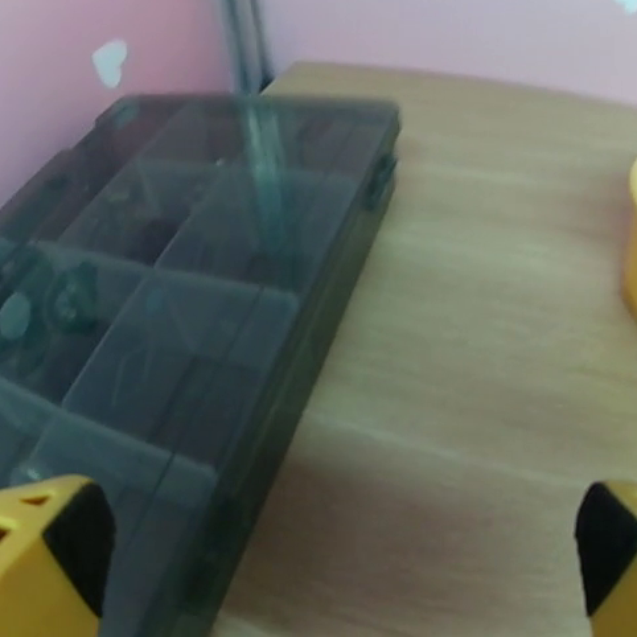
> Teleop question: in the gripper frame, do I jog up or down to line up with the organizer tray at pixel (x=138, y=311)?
Down.
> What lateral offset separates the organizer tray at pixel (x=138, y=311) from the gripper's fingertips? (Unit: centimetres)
8.0 cm left.
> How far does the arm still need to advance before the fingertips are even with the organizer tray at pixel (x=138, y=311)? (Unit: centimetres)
Roughly 11.3 cm.
